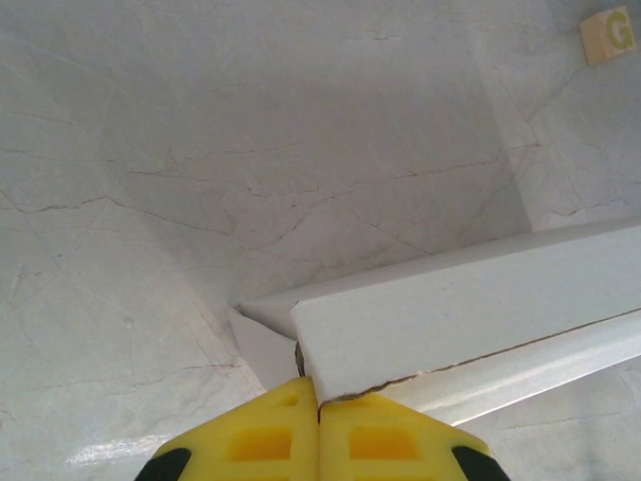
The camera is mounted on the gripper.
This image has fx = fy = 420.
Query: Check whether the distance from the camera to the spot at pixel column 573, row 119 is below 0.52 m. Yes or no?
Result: yes
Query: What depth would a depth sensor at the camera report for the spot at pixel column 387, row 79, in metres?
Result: 0.241 m.
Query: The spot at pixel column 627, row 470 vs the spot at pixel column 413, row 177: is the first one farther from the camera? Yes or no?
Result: yes
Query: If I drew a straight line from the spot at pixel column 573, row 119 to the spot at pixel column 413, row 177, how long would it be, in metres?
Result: Approximately 0.134 m.
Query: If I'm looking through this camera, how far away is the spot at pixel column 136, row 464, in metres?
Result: Somewhere near 0.197 m.
